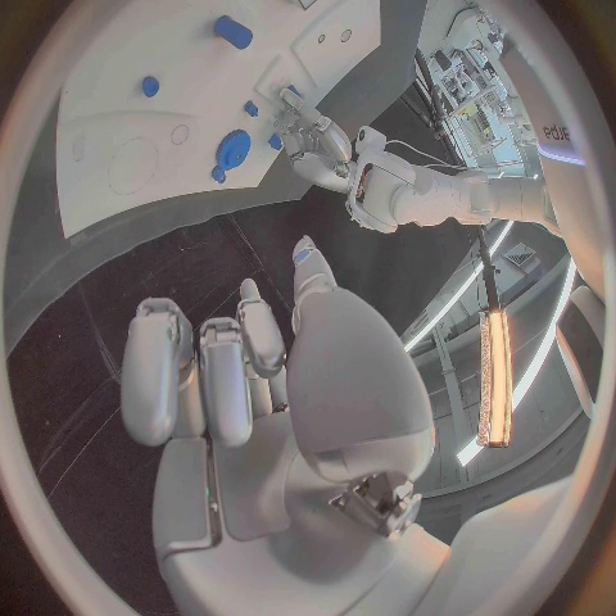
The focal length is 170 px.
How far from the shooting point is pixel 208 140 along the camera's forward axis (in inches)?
6.97

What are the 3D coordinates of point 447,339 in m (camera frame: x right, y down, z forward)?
(2.824, 0.493, 2.645)

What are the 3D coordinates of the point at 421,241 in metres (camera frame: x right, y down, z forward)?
(0.831, -0.367, 1.002)

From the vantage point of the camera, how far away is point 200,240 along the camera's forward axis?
2.324ft

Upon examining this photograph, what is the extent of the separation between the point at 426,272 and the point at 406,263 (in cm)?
22.1

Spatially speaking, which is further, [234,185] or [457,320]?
[457,320]

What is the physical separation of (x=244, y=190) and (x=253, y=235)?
536 millimetres

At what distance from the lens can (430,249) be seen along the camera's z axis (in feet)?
3.376

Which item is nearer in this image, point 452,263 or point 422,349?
point 452,263

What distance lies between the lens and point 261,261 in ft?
3.088

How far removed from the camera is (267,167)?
0.361 m

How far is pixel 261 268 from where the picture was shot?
93.5 cm

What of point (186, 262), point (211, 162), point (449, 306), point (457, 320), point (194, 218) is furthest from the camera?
point (457, 320)

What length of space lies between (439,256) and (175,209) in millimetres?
1517

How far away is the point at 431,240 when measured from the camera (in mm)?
1006

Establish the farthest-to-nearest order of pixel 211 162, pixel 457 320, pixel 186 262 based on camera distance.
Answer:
pixel 457 320 → pixel 186 262 → pixel 211 162

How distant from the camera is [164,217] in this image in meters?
0.222

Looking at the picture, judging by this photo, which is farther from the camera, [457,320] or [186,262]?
[457,320]

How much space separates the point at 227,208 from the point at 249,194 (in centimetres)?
6.9

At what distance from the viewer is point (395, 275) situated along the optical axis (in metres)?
1.075

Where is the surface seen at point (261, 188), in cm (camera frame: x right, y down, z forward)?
(-11.3, -26.6, 42.8)

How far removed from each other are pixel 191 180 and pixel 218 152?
56 mm

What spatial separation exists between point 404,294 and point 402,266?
0.180 meters
